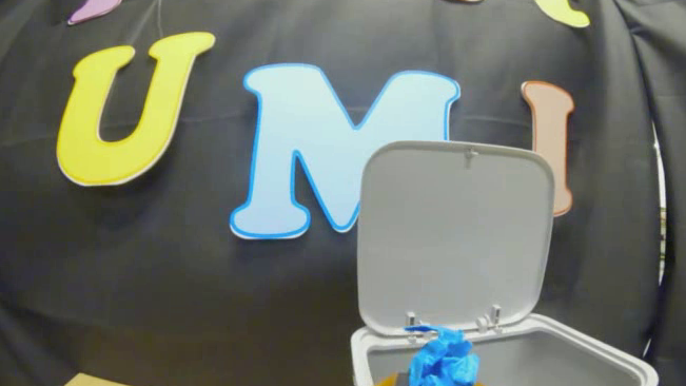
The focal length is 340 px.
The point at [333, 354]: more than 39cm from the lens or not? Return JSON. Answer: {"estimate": true}
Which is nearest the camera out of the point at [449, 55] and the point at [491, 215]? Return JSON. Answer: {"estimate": "point at [491, 215]"}
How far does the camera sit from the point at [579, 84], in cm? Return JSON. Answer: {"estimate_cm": 66.7}
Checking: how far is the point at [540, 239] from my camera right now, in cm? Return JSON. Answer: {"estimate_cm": 32.1}
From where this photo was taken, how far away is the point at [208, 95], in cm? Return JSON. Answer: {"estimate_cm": 55.1}
